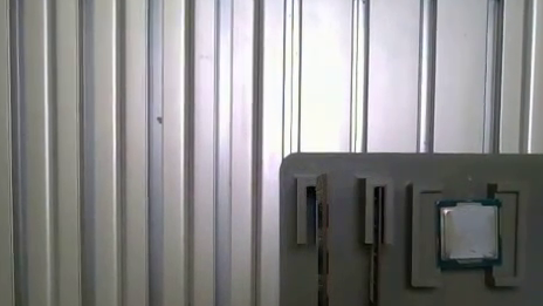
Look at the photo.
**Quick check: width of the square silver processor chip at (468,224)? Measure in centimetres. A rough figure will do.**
Approximately 3 centimetres.

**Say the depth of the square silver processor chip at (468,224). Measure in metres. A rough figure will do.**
Approximately 0.25 metres.

